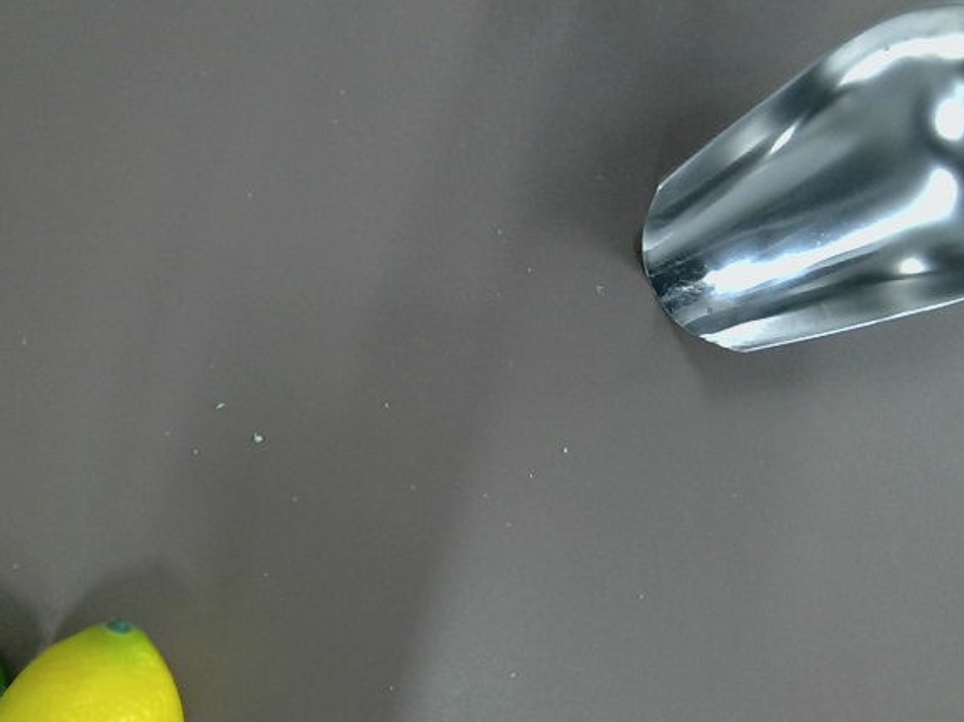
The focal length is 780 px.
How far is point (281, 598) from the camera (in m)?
0.303
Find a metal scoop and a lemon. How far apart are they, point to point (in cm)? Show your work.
Metal scoop: at (839, 210), depth ≈ 28.3 cm
Lemon: at (97, 690), depth ≈ 26.2 cm
Difference in the image plane ≈ 30.8 cm
Depth difference = 28.3 - 26.2 = 2.1 cm
Total distance = √(difference in the image plane² + depth difference²) = √(30.8² + 2.1²) = 30.9 cm
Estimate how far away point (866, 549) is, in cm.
29.5
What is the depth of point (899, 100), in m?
0.279
